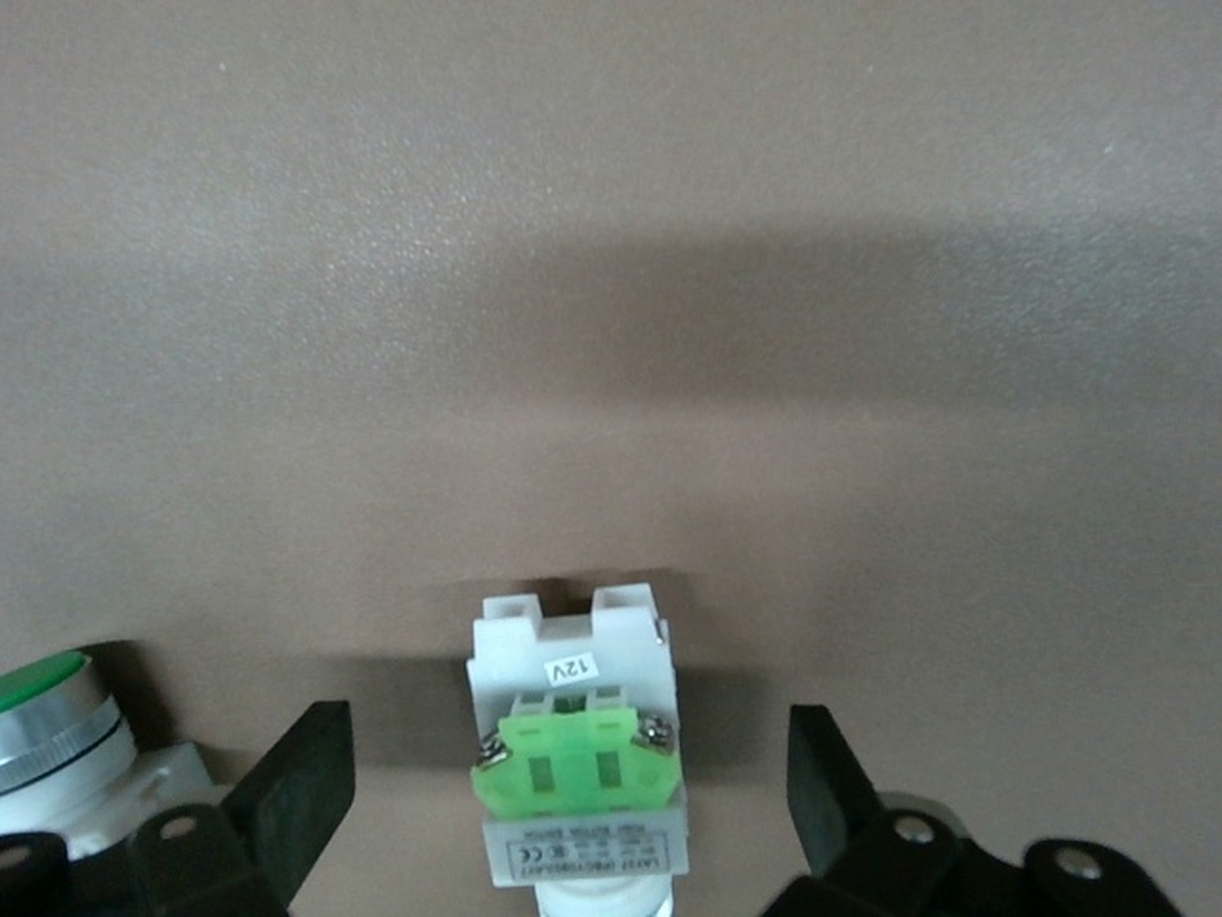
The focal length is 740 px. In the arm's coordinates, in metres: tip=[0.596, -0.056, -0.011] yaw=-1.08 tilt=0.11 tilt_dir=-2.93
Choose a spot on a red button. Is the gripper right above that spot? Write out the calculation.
Red button: at (573, 767)
Spot straight below the gripper: (570, 746)
Offset right in the image ≈ 0.004 m
Offset up in the image ≈ 0.016 m (measured parallel to the ground, though from here the point appears below the landing spot)
Image right, in the arm's axes = (cos(yaw), sin(yaw)) = (cos(-1.08), sin(-1.08)) = (0.471, -0.882)
Image up, in the arm's axes = (-sin(yaw), cos(yaw)) = (0.882, 0.471)
Move = offset right * image right + offset up * image up = 0.004 * (0.471, -0.882) + 0.016 * (0.882, 0.471) = (0.016, 0.004) m
Goal = tip + move = (0.596, -0.056) + (0.016, 0.004) = (0.612, -0.052) m
Length of the move = sqrt(0.016^2 + 0.004^2) = 0.016 m
Lined up (within 0.02 m)? 0.016 < 0.02, so yes
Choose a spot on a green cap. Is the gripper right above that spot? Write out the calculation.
Green cap: at (37, 679)
Spot straight below the gripper: (570, 746)
Offset right in the image ≈ -0.104 m
Offset up in the image ≈ 0.026 m
Image right, in the arm's axes = (cos(yaw), sin(yaw)) = (cos(-1.08), sin(-1.08)) = (0.471, -0.882)
Image up, in the arm's axes = (-sin(yaw), cos(yaw)) = (0.882, 0.471)
Move = offset right * image right + offset up * image up = -0.104 * (0.471, -0.882) + 0.026 * (0.882, 0.471) = (-0.026, 0.104) m
Goal = tip + move = (0.596, -0.056) + (-0.026, 0.104) = (0.570, 0.048) m
Length of the move = sqrt((-0.026)^2 + 0.104^2) = 0.107 m
Lined up (within 0.02 m)? 0.107 >= 0.02, so no
